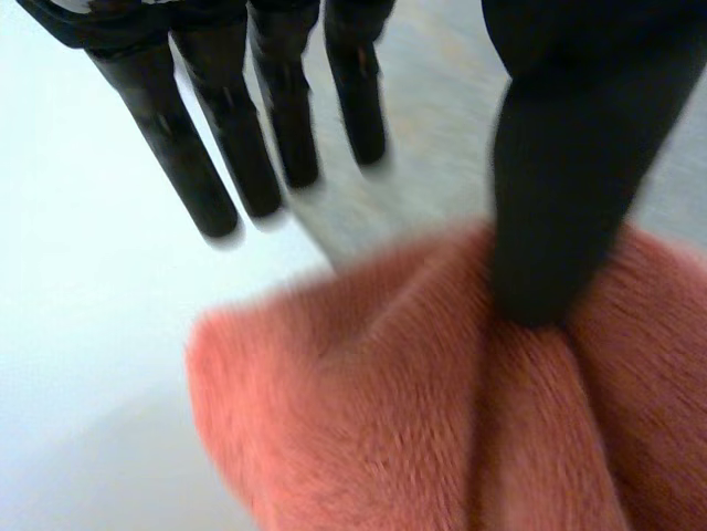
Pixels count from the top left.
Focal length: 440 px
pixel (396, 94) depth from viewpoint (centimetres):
49.6
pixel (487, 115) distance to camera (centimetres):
47.9
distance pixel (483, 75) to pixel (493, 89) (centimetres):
1.8
